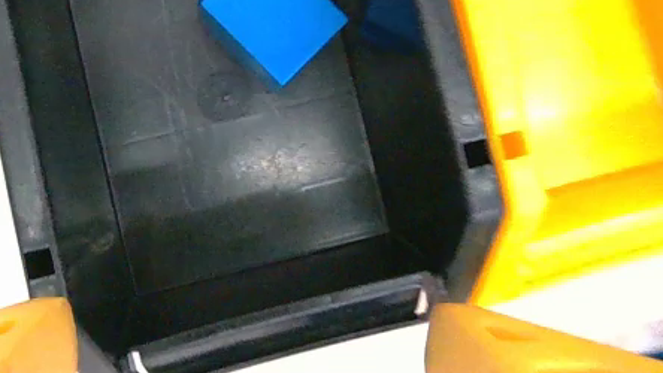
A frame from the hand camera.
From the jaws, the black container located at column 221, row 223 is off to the left as seen in the photo.
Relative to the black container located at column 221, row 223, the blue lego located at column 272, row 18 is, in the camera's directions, 2 centimetres to the right, 7 centimetres up and 3 centimetres back.
